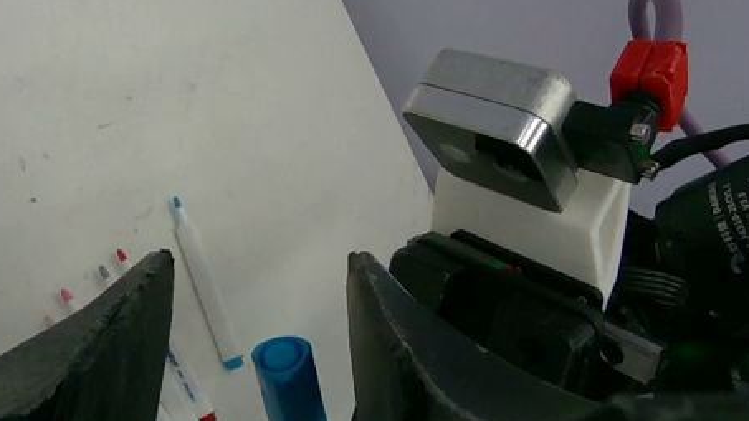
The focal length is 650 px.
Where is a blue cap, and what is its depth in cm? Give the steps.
Position in the image: (285, 365)
Opposite edges: (266, 414), (321, 399)
Size in the image = sqrt((321 - 266)^2 + (414 - 399)^2) = 57 px
Actual size ≈ 1.2 cm
Distance from the camera = focal length * actual size / size in the image = 650 * 1.2 / 57 = 13.7 cm
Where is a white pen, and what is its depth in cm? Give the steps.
Position in the image: (189, 240)
Opposite edges: (174, 197), (235, 368)
Size in the image = sqrt((235 - 174)^2 + (368 - 197)^2) = 182 px
Actual size ≈ 11.3 cm
Distance from the camera = focal length * actual size / size in the image = 650 * 11.3 / 182 = 40.4 cm
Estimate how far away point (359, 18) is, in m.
0.76
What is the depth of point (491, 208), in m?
0.20
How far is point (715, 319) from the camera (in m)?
0.21
